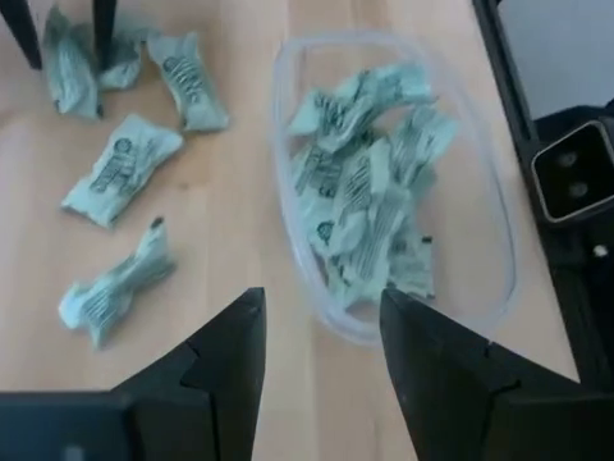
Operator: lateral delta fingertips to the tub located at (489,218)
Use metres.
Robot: right: 0.103 metres
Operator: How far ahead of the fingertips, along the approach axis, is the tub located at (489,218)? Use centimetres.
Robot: 12.6 centimetres
